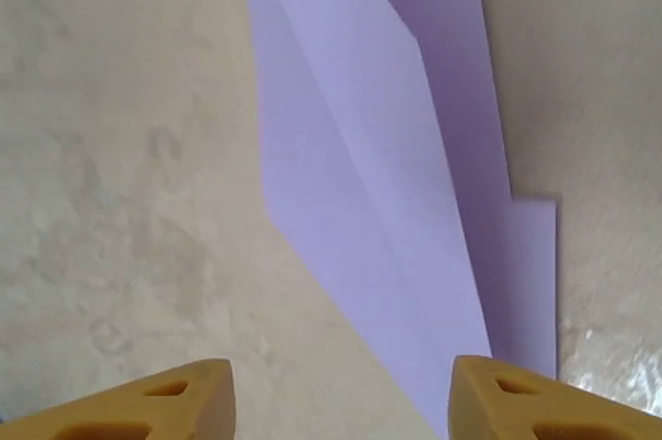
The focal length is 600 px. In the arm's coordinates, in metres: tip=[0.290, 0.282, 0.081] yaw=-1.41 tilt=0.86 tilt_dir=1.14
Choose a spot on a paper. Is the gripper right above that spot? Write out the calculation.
Paper: pixel (480, 293)
Spot straight below the gripper: (550, 301)
Offset right in the picture ≈ -0.019 m
Offset up in the picture ≈ -0.001 m
Picture right, in the arm's axes = (cos(yaw), sin(yaw)) = (cos(-1.41), sin(-1.41)) = (0.160, -0.987)
Picture up, in the arm's axes = (-sin(yaw), cos(yaw)) = (0.987, 0.160)
Move = offset right × picture right + offset up × picture up = -0.019 × (0.160, -0.987) + (-0.001) × (0.987, 0.160) = (-0.004, 0.019) m
Target = tip + move = (0.290, 0.282) + (-0.004, 0.019) = (0.286, 0.301) m
Distance to move = √((-0.004)² + 0.019²) = 0.019 m
Lined up (within 0.02 m)? 0.019 < 0.02, so yes
